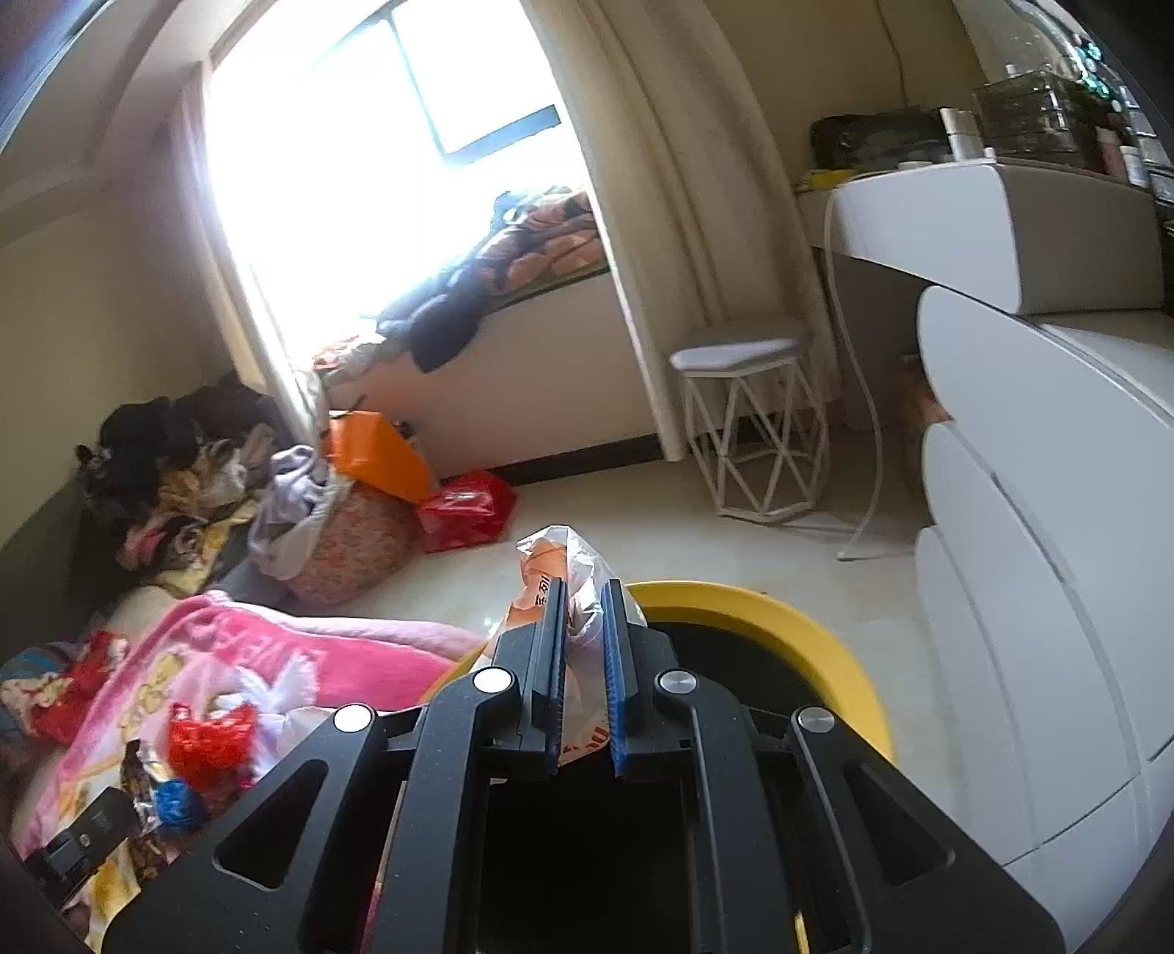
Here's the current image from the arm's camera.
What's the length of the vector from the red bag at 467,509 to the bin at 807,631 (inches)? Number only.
54.2
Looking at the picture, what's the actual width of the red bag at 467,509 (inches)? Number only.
14.2
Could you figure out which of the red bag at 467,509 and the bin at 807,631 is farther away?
red bag
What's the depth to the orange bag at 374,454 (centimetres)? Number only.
144.0
